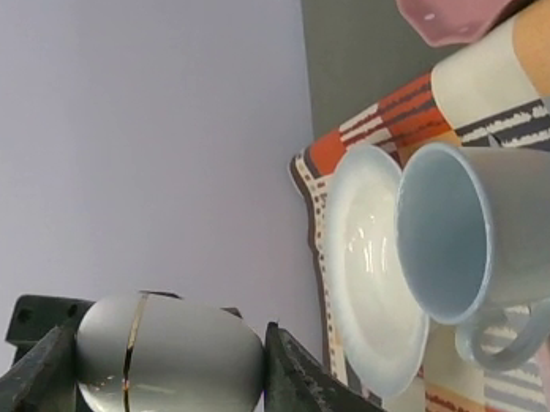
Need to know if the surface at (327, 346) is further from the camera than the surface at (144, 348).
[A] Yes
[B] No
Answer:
[A] Yes
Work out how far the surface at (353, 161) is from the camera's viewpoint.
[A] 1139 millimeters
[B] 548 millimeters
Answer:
[B] 548 millimeters
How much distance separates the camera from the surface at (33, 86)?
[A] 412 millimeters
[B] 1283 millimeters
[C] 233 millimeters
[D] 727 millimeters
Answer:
[D] 727 millimeters
